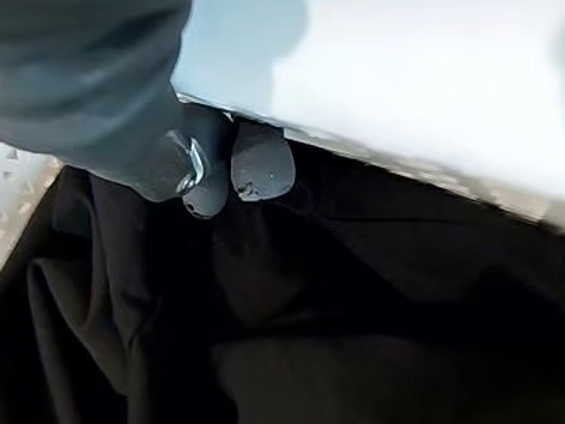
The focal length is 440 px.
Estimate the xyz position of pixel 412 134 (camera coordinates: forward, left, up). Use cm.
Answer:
(6.3, -1.8, 1.1)

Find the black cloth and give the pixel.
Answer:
[313,397]

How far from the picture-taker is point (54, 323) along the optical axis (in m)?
0.15

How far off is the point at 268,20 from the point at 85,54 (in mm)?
27

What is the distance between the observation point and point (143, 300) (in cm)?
13.0

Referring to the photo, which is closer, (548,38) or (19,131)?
(548,38)

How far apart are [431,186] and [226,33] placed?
0.232 ft

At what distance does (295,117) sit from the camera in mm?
75

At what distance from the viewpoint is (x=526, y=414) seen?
4.70 inches

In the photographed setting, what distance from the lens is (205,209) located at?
0.388 feet

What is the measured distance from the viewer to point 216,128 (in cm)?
9.8

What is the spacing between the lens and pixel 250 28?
0.07 meters

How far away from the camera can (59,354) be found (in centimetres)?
14.5

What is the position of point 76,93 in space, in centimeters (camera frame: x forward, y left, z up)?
(6.4, 3.0, 1.7)

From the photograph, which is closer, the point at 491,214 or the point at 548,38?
the point at 548,38

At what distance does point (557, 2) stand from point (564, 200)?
2.4 centimetres

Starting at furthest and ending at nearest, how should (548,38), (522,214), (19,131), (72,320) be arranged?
1. (72,320)
2. (522,214)
3. (19,131)
4. (548,38)

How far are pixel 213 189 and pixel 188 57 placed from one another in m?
0.04
